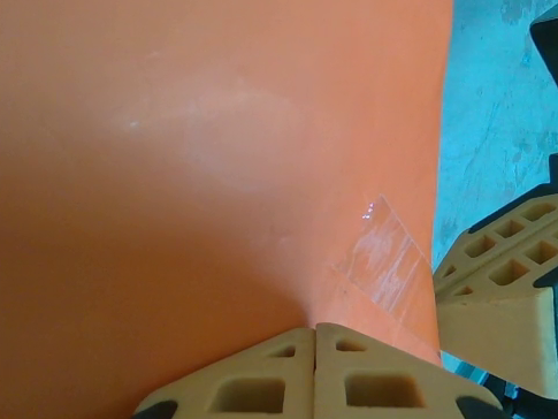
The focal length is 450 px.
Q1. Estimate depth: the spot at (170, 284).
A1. 7.0 cm

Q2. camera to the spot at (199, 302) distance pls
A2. 7.4 cm

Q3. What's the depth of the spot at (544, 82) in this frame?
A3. 36.6 cm

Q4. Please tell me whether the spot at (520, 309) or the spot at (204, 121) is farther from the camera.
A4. the spot at (520, 309)

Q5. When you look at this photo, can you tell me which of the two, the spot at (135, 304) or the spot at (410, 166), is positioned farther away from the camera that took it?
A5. the spot at (410, 166)

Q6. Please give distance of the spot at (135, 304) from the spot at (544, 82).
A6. 41.0 cm

